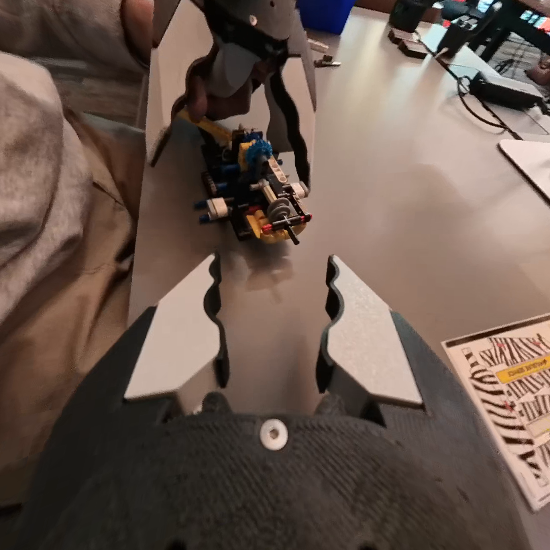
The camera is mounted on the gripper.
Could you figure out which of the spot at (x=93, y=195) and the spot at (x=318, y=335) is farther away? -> the spot at (x=93, y=195)
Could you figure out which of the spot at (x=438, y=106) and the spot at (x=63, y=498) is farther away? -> the spot at (x=438, y=106)
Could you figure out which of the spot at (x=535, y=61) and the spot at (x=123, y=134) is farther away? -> the spot at (x=535, y=61)
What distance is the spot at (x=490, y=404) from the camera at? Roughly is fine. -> 7 in
